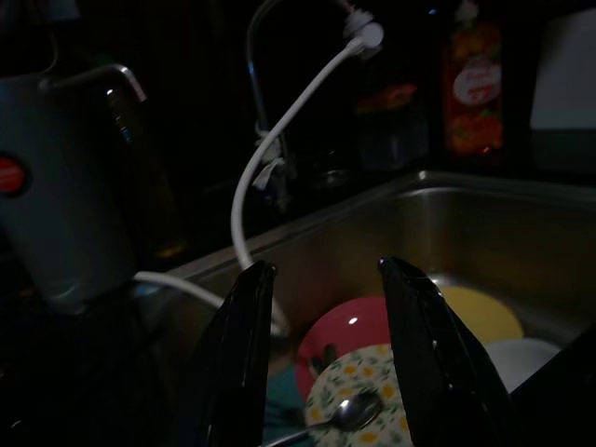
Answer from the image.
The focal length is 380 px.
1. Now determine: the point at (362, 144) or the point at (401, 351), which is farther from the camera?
I'd go with the point at (362, 144).
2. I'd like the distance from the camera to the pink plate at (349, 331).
It's roughly 58.6 centimeters from the lens.
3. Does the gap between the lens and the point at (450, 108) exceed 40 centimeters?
yes
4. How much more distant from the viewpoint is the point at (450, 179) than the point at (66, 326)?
Around 24.4 centimeters deeper.
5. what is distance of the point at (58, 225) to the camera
39.9 centimeters or so.
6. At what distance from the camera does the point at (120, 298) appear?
Close to 43.9 centimeters.
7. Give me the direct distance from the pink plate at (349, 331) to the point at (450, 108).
Looks like 40.0 centimeters.
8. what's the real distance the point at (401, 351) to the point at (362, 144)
Roughly 62.1 centimeters in a straight line.
